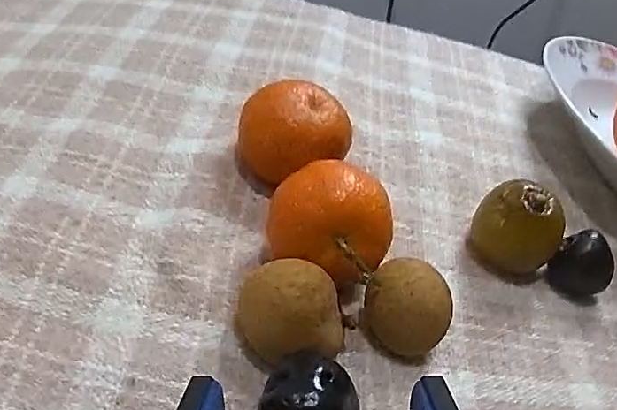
How much is the width of the olive-green round fruit located at (404, 299)? Use centimeters. Number only.
2.6

The small glossy dark fruit located at (311, 398) or the olive-green round fruit located at (404, 299): which one is farther away from the camera?
olive-green round fruit

